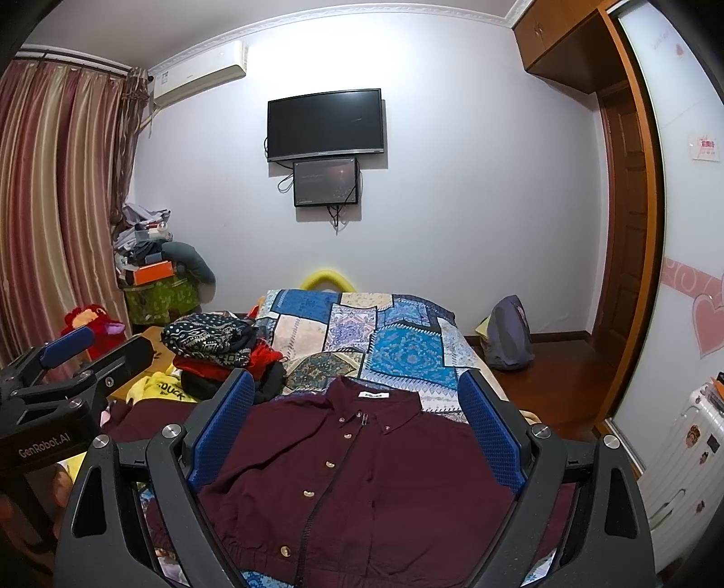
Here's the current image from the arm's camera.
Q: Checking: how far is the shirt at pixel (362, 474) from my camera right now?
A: 0.334m
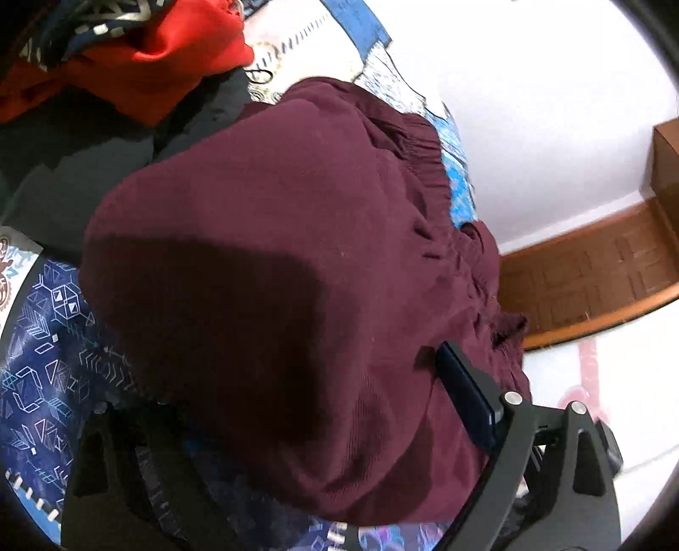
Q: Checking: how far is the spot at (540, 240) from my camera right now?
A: 1.614m
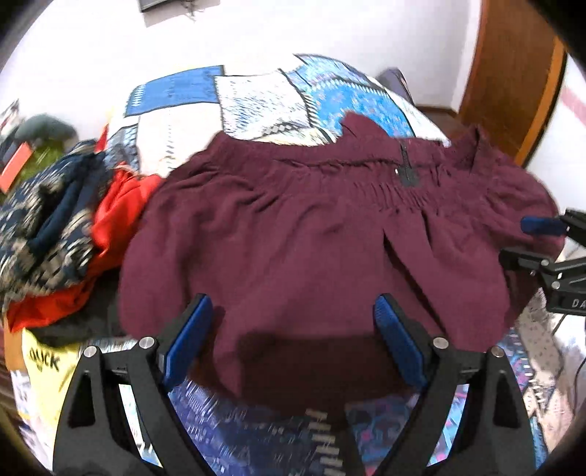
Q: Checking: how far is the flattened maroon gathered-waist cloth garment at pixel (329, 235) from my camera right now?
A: 0.151m
